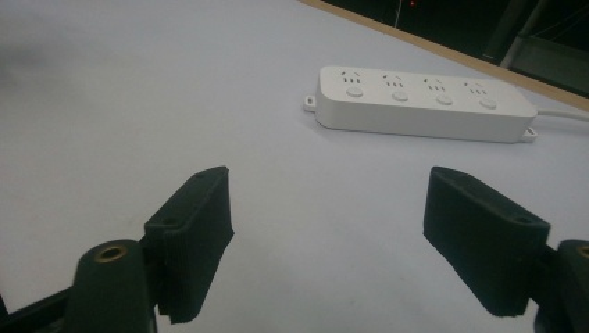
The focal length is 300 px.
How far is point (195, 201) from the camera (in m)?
0.079
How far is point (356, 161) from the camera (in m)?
0.252
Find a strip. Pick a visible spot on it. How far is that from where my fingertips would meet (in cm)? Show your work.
Where the fingertips would meet: at (317, 183), depth ≈ 11.2 cm
Strip: at (422, 104), depth ≈ 26.5 cm
Ahead = object depth - fingertip depth = 26.5 - 11.2 = 15.3 cm
Right of the fingertips ≈ 10.5 cm
Down from the fingertips ≈ -6.1 cm
Straight-line distance = √(ahead² + right² + down²) = √(15.3² + 10.5² + (-6.1)²) = 19.5 cm
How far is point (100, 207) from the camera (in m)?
0.194
